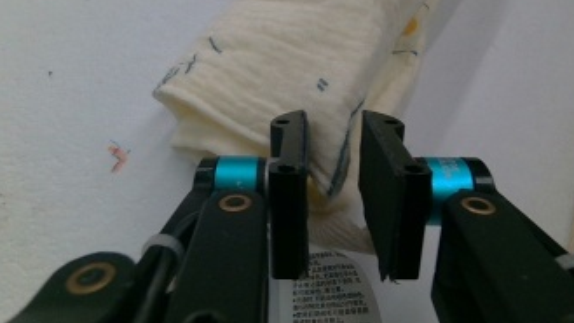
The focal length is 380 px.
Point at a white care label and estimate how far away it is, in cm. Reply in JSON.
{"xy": [328, 304], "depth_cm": 11.1}
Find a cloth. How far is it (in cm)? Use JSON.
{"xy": [311, 48], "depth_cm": 12.9}
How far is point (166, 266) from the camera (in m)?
0.062
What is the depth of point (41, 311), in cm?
5.0
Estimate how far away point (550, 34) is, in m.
0.181
